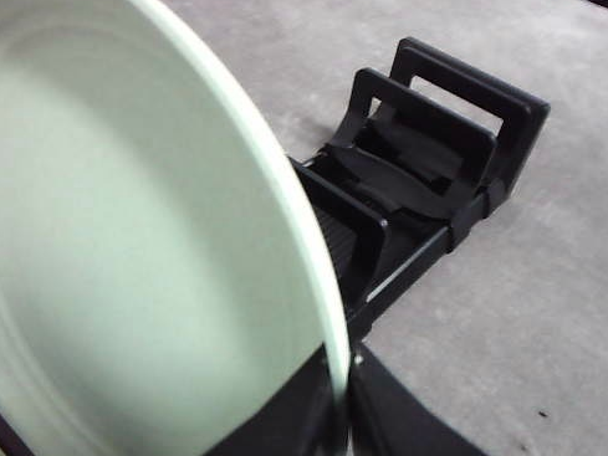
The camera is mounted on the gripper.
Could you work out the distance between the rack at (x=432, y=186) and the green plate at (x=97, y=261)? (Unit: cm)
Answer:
The rack at (x=432, y=186) and the green plate at (x=97, y=261) are 27 cm apart.
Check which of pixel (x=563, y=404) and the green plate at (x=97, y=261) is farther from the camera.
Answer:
Of the two, pixel (x=563, y=404) and the green plate at (x=97, y=261), the farther is pixel (x=563, y=404).
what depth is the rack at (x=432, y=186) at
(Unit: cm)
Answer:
The range from the camera to the rack at (x=432, y=186) is 39 cm.
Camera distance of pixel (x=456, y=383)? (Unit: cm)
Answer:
Pixel (x=456, y=383) is at a depth of 30 cm.
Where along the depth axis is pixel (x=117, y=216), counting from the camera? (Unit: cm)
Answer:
Pixel (x=117, y=216) appears at a camera distance of 16 cm.
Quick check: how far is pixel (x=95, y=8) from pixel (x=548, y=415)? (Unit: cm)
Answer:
The estimated distance from pixel (x=548, y=415) to pixel (x=95, y=8) is 28 cm.
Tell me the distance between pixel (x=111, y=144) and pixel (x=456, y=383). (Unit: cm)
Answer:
The straight-line distance between pixel (x=111, y=144) and pixel (x=456, y=383) is 22 cm.
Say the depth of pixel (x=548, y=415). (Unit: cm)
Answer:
The distance from the camera to pixel (x=548, y=415) is 29 cm.
